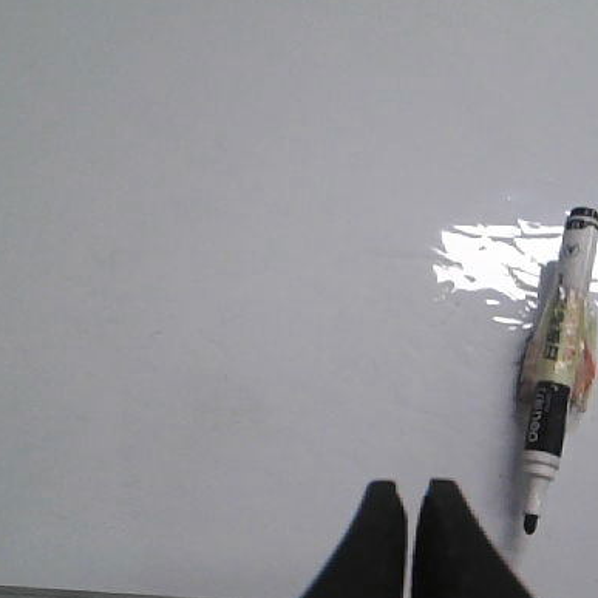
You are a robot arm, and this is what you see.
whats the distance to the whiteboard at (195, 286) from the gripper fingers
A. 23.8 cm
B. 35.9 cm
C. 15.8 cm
A. 23.8 cm
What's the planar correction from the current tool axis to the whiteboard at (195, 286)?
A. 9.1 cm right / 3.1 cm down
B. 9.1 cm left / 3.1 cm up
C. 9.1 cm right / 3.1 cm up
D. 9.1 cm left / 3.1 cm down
D. 9.1 cm left / 3.1 cm down
